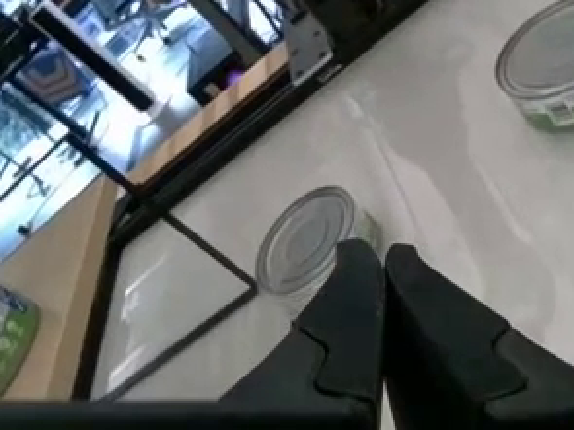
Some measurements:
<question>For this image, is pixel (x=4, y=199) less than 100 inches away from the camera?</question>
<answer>No</answer>
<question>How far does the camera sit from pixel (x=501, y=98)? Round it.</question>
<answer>Roughly 17 inches</answer>
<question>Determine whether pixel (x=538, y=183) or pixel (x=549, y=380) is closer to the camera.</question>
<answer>Pixel (x=549, y=380)</answer>
